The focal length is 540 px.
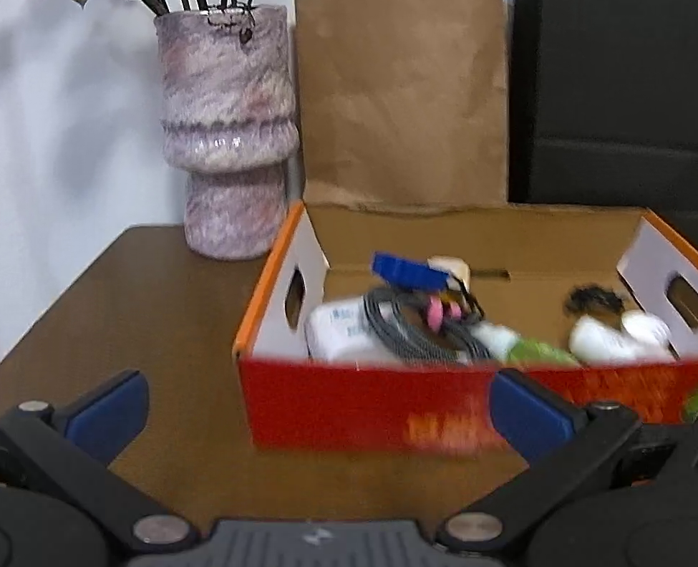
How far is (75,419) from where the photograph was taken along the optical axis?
9.9cm

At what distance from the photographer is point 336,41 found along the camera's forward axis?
0.47m

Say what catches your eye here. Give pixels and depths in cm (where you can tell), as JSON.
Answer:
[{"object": "blue plastic block", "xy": [409, 270], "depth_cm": 36.0}, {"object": "coiled grey cable", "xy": [394, 326]}, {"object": "black paper bag", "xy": [634, 71], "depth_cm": 40.7}, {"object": "brown paper bag", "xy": [398, 94], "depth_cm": 47.7}, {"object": "brown wooden counter", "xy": [152, 293], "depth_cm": 45.7}]

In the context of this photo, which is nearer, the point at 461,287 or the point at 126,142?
the point at 461,287

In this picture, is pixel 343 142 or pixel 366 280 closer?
pixel 366 280

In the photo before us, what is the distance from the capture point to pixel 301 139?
551mm

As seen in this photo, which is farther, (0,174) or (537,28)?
(0,174)

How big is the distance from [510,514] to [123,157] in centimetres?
62.6

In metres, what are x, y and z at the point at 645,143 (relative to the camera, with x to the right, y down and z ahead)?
(0.281, -0.125, 0.435)

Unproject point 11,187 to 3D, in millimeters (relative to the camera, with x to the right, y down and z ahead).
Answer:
(-459, -123, 616)

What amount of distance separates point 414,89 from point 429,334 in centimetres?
24.1

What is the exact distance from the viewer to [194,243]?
0.52 m

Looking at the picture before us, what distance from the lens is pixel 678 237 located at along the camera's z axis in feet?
1.27

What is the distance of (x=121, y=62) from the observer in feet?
1.76

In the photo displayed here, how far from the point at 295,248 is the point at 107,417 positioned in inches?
11.78

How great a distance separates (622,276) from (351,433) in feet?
1.07

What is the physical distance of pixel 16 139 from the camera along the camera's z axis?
0.58m

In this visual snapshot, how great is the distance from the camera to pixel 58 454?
7.5cm
